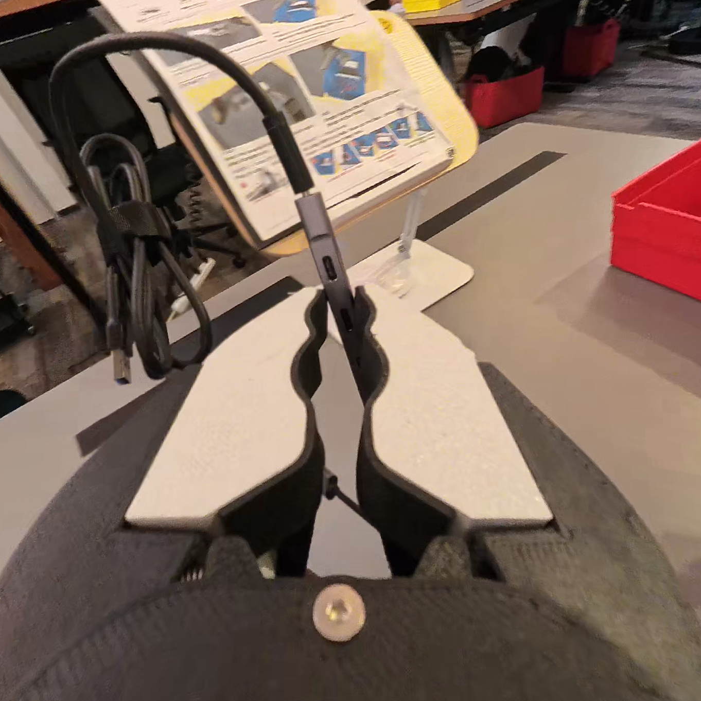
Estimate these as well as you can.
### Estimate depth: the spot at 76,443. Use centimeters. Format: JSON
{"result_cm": 54}

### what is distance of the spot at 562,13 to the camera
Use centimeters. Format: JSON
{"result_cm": 270}

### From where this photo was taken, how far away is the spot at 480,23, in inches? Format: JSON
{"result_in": 84}

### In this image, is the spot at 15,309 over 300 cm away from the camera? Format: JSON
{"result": false}

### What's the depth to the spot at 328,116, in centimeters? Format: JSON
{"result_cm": 48}

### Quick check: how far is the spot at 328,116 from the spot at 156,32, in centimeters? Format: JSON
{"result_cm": 42}

